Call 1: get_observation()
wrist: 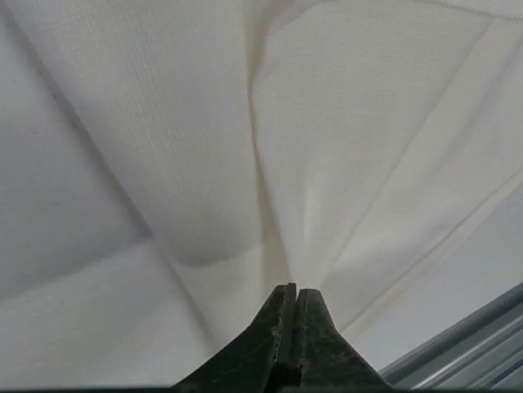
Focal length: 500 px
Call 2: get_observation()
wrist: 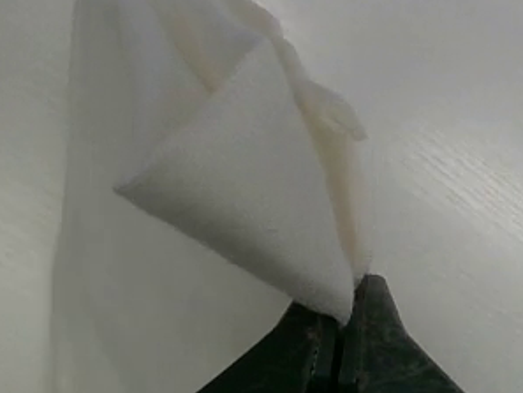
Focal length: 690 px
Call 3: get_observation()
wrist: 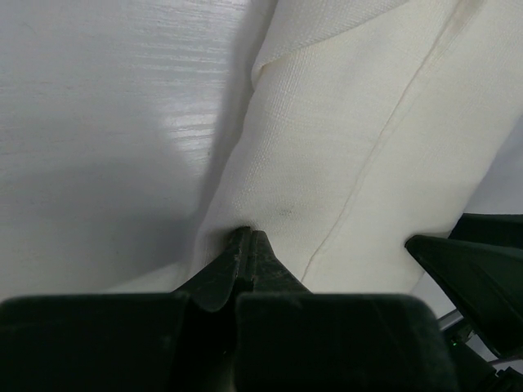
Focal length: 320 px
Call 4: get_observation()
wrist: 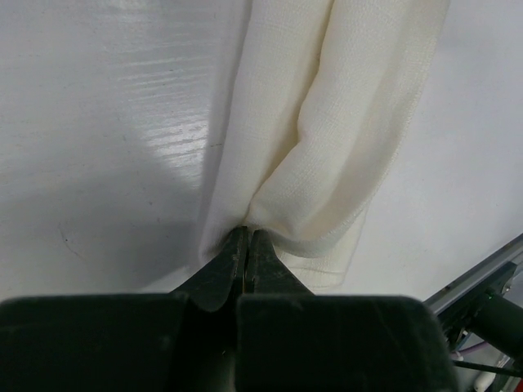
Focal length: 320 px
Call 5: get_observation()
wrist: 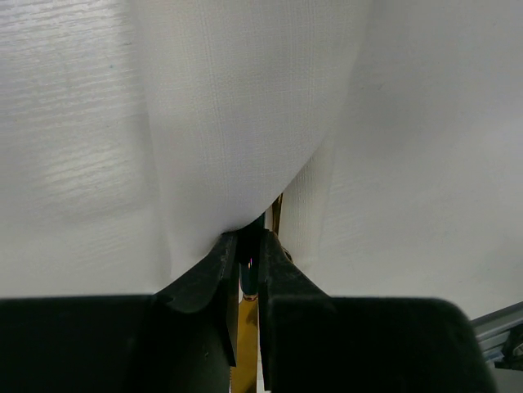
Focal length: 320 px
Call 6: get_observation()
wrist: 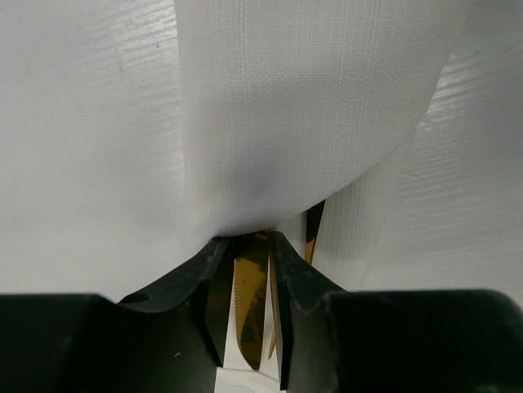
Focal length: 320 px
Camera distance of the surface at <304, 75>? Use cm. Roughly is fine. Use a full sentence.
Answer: The surface at <304, 75> sits 11 centimetres from the camera.
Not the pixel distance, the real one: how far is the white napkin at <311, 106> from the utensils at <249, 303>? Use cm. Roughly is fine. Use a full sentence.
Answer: Between the white napkin at <311, 106> and the utensils at <249, 303>, the distance is 9 centimetres.
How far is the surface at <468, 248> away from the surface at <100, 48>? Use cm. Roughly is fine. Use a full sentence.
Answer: As the crow flies, the surface at <468, 248> to the surface at <100, 48> is 19 centimetres.
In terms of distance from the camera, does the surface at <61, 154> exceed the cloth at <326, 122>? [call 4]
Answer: no
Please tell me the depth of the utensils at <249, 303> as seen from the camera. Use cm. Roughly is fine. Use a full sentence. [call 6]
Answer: The utensils at <249, 303> appears at a camera distance of 14 centimetres.
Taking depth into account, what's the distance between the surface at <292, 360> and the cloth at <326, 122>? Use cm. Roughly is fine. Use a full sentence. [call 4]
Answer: In the real scene, the surface at <292, 360> and the cloth at <326, 122> are separated by 12 centimetres, point to point.
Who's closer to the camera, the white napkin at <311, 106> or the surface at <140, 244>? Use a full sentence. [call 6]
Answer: Measured from the camera, the closer of the white napkin at <311, 106> and the surface at <140, 244> is the white napkin at <311, 106>.
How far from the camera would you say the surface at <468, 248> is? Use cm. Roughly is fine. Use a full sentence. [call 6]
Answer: The estimated depth of the surface at <468, 248> from the camera is 16 centimetres.
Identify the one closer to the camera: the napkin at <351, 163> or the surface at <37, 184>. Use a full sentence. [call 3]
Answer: The napkin at <351, 163> and the surface at <37, 184> differ in depth, and the closer of them is the surface at <37, 184>.
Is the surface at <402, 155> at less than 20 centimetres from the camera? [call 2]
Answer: no
